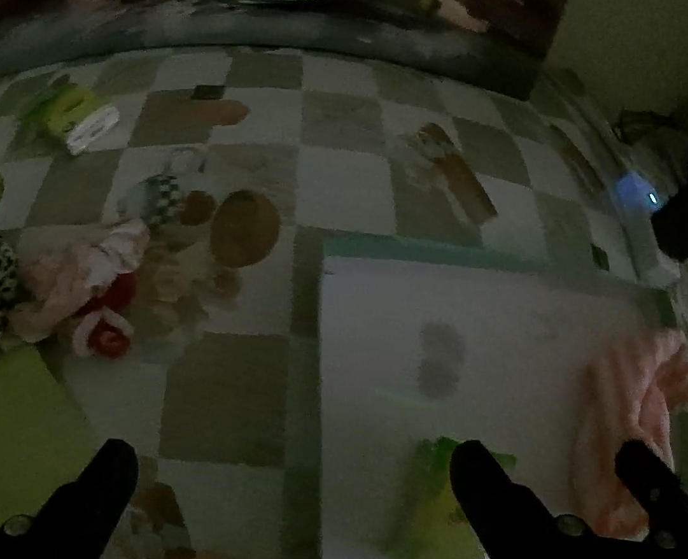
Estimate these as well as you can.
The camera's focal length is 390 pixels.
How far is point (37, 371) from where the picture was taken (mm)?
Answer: Roughly 144 millimetres.
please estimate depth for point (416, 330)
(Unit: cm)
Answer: Roughly 20.3 centimetres.
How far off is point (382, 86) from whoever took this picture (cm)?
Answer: Roughly 30.1 centimetres.
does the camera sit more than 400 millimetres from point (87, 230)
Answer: No.
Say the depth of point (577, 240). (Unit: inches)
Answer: Roughly 10.6 inches.
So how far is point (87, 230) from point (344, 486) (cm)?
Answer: Roughly 20.3 centimetres.
